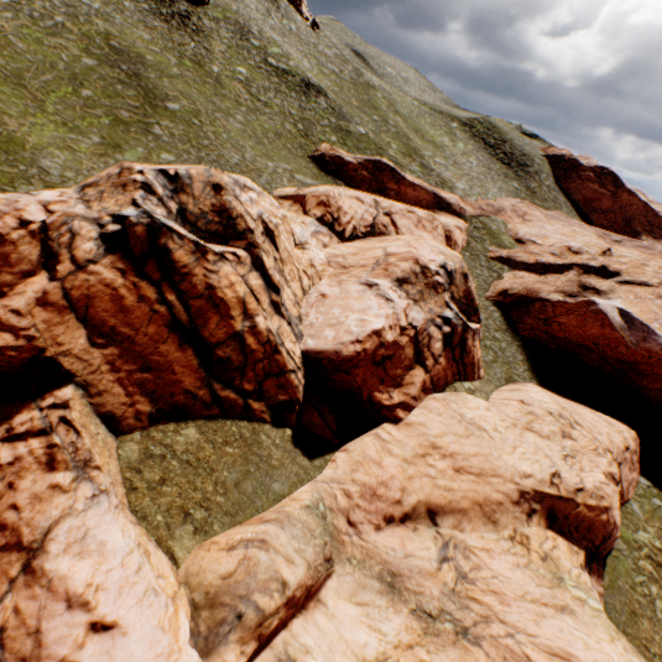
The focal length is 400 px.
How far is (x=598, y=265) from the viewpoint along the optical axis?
4234 centimetres

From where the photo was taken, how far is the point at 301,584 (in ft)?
43.3

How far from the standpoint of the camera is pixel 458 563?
16635mm

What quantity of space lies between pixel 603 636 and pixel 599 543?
25.6 feet

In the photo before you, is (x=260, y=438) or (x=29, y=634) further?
(x=260, y=438)

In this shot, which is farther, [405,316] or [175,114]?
[175,114]

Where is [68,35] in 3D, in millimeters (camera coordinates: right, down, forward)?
(-21526, -24110, 32602)

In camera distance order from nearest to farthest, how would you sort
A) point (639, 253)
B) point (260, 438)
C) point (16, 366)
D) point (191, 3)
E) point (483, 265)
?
point (16, 366) < point (260, 438) < point (483, 265) < point (191, 3) < point (639, 253)

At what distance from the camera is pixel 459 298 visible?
2729 centimetres

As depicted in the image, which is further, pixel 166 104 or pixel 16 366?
pixel 166 104

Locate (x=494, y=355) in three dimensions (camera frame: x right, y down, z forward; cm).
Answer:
(1287, 204, 3210)

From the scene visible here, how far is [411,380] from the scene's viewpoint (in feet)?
73.2

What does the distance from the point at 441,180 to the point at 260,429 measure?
4249cm

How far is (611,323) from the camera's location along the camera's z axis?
32.0 metres

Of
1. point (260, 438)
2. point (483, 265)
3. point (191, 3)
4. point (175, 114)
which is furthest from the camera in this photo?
point (191, 3)

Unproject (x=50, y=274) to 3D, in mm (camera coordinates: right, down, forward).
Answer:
(-10674, -2140, 14599)

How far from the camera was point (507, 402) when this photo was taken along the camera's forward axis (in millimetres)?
25773

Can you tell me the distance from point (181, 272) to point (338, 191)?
18493 mm

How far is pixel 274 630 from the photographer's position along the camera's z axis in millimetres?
12185

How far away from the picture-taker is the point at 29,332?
13.8 meters

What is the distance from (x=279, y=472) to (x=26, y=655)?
32.5ft

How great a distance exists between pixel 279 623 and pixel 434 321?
17226 mm

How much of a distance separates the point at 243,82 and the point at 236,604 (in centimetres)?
4635
